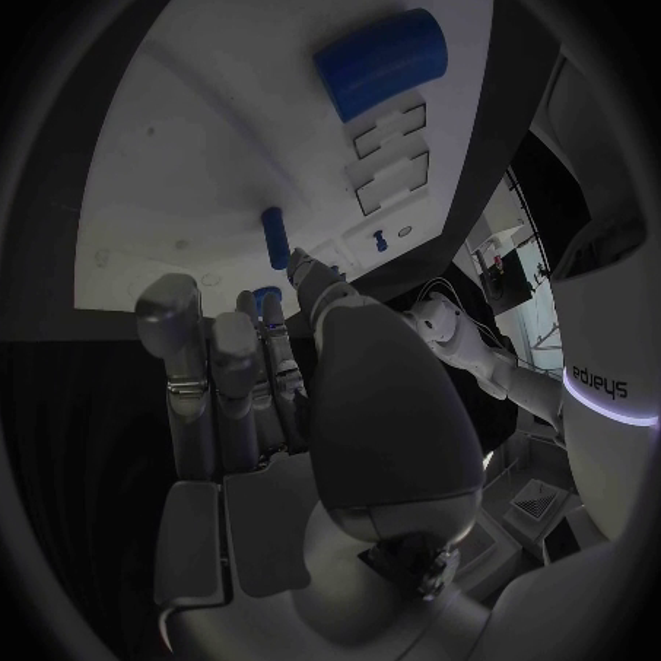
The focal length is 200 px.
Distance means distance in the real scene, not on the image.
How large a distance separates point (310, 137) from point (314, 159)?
0.017 metres

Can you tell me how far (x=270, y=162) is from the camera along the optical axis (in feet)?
0.323

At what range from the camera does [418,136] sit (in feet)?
0.351

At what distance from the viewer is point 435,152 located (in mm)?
139

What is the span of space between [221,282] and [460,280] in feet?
5.411

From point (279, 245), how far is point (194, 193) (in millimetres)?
62

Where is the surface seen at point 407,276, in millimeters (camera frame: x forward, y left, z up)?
(527, -219, 123)

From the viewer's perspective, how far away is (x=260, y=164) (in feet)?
0.311

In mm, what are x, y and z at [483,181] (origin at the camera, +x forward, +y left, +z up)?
(202, -220, 171)

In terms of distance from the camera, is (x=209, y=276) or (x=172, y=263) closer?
(x=172, y=263)

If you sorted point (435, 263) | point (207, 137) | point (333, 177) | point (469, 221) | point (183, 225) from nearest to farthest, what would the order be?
point (207, 137) → point (183, 225) → point (333, 177) → point (469, 221) → point (435, 263)

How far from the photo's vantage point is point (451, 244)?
40.4 centimetres

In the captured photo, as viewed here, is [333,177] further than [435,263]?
No

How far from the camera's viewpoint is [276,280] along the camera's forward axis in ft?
0.839

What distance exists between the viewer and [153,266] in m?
0.115

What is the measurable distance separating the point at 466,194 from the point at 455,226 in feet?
0.351

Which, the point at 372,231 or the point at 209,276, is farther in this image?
the point at 372,231

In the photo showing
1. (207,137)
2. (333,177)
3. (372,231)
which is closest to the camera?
(207,137)

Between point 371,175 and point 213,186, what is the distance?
11.0cm

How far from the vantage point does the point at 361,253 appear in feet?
0.912

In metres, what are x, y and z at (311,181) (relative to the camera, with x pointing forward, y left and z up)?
(0.137, 0.014, 0.093)

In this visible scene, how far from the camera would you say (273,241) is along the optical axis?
129 mm

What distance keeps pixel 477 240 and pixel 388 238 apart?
1.635m
